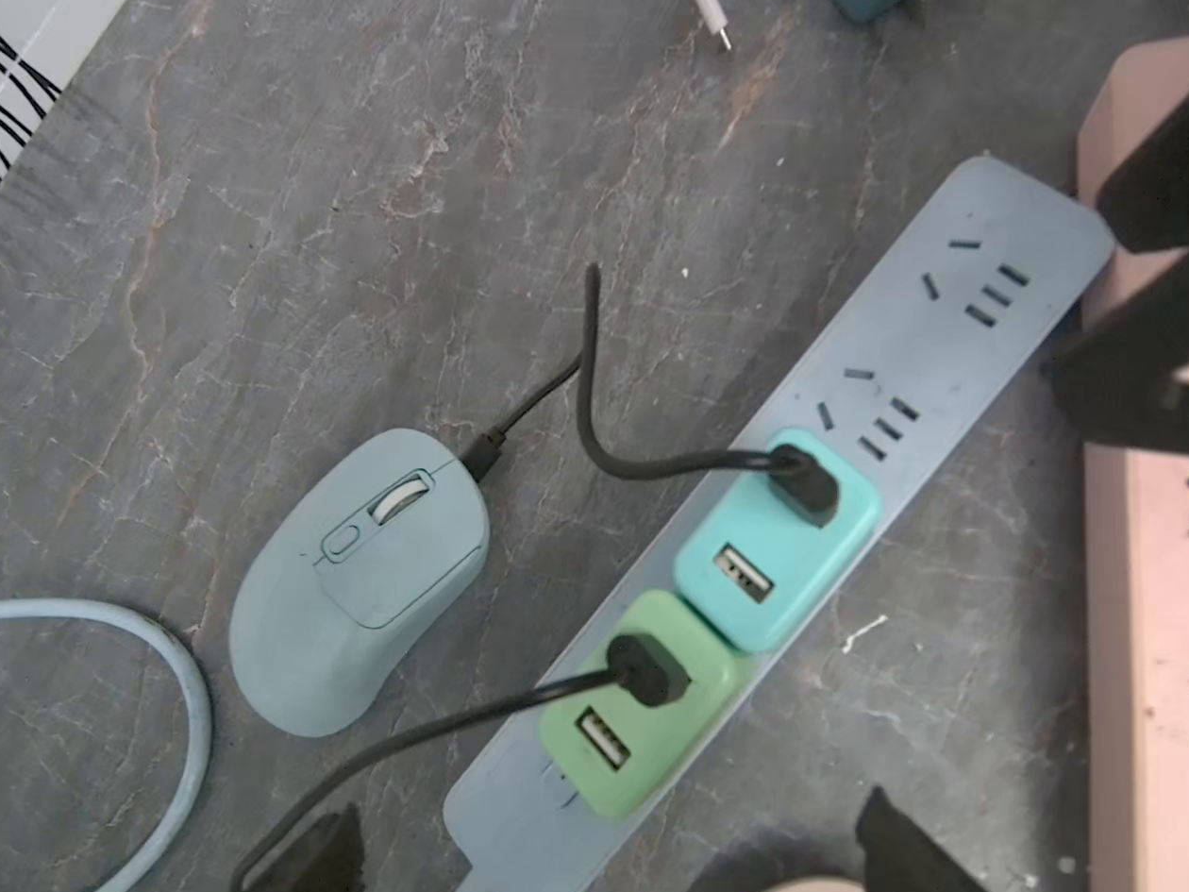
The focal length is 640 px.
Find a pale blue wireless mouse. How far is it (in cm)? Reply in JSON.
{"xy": [377, 548], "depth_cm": 19.7}
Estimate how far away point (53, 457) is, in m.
0.290
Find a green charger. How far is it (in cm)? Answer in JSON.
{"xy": [616, 745], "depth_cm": 12.8}
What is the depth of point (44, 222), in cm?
32.1
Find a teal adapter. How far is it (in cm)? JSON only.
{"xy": [761, 563], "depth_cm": 12.5}
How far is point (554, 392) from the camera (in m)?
0.226
